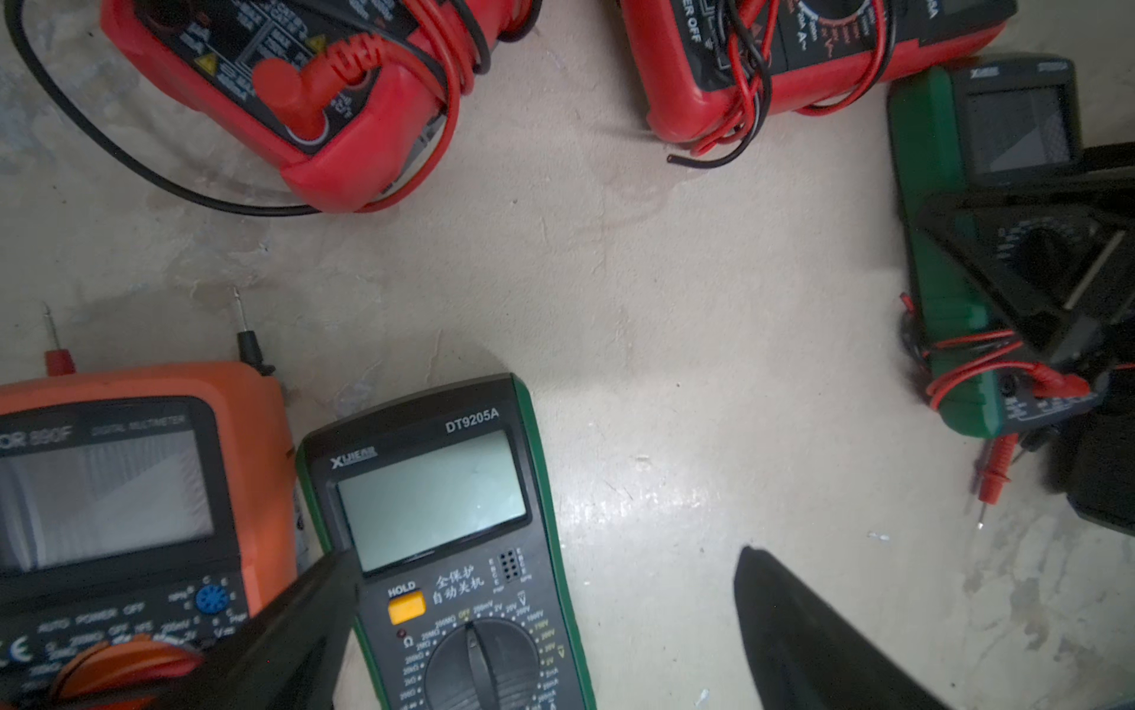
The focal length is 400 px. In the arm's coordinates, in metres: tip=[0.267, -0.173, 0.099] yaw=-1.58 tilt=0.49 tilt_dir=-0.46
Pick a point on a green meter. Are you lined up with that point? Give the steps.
Green meter: pixel (443, 542)
Where the gripper would land: (516, 482)
Error right in the image ≈ -0.027 m
Error up in the image ≈ -0.019 m
Image right, in the arm's axes = (cos(yaw), sin(yaw)) = (cos(-1.58), sin(-1.58)) = (-0.009, -1.000)
Image up, in the arm's axes = (-sin(yaw), cos(yaw)) = (1.000, -0.009)
Move = error right × image right + error up × image up = -0.027 × (-0.009, -1.000) + (-0.019) × (1.000, -0.009) = (-0.019, 0.027) m
New position = tip + move = (0.267, -0.173) + (-0.019, 0.027) = (0.248, -0.146) m
Distance to move = √((-0.019)² + 0.027²) = 0.033 m
Lined up (within 0.02 m)? 0.033 ≥ 0.02, so no
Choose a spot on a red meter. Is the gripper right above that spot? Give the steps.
Red meter: pixel (669, 91)
Where the gripper would land: (516, 482)
Error right in the image ≈ 0.056 m
Error up in the image ≈ 0.136 m
Image right, in the arm's axes = (cos(yaw), sin(yaw)) = (cos(-1.58), sin(-1.58)) = (-0.009, -1.000)
Image up, in the arm's axes = (-sin(yaw), cos(yaw)) = (1.000, -0.009)
Move = error right × image right + error up × image up = 0.056 × (-0.009, -1.000) + 0.136 × (1.000, -0.009) = (0.135, -0.057) m
New position = tip + move = (0.267, -0.173) + (0.135, -0.057) = (0.402, -0.230) m
Distance to move = √(0.135² + (-0.057)²) = 0.147 m
Lined up (within 0.02 m)? 0.147 ≥ 0.02, so no
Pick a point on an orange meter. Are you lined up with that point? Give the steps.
Orange meter: pixel (122, 493)
Where the gripper would land: (516, 482)
Error right in the image ≈ -0.113 m
Error up in the image ≈ 0.011 m (measured in the arm's xy plane; from this camera angle, the point appears below the landing spot)
Image right, in the arm's axes = (cos(yaw), sin(yaw)) = (cos(-1.58), sin(-1.58)) = (-0.009, -1.000)
Image up, in the arm's axes = (-sin(yaw), cos(yaw)) = (1.000, -0.009)
Move = error right × image right + error up × image up = -0.113 × (-0.009, -1.000) + 0.011 × (1.000, -0.009) = (0.012, 0.113) m
New position = tip + move = (0.267, -0.173) + (0.012, 0.113) = (0.279, -0.060) m
Distance to move = √(0.012² + 0.113²) = 0.114 m
Lined up (within 0.02 m)? 0.114 ≥ 0.02, so no
